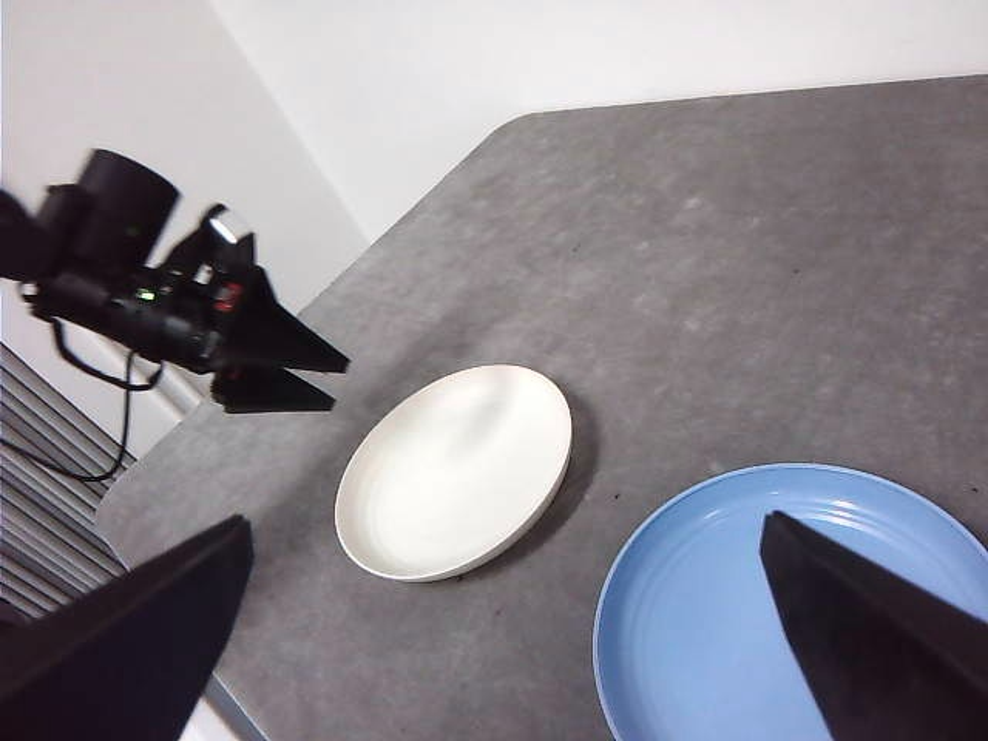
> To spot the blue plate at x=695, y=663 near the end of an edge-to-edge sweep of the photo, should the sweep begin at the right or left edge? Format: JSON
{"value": "left"}
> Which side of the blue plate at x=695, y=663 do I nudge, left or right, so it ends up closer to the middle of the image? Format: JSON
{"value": "right"}
